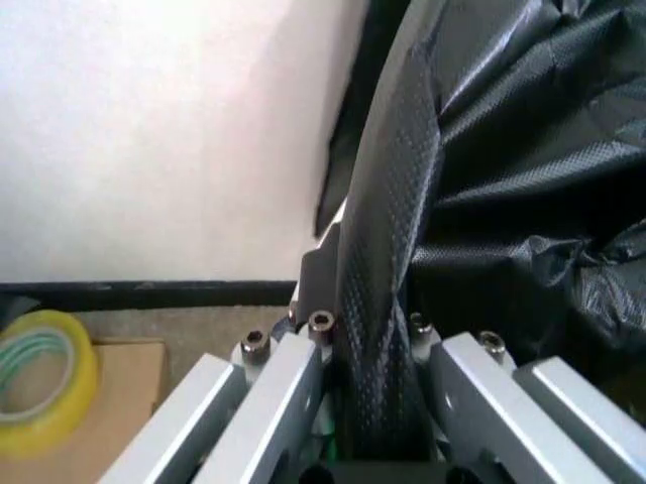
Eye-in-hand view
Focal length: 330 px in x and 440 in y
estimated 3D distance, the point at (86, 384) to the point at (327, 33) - 16.3 inches.
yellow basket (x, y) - Yellow basket not found.
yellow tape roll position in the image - (41, 378)
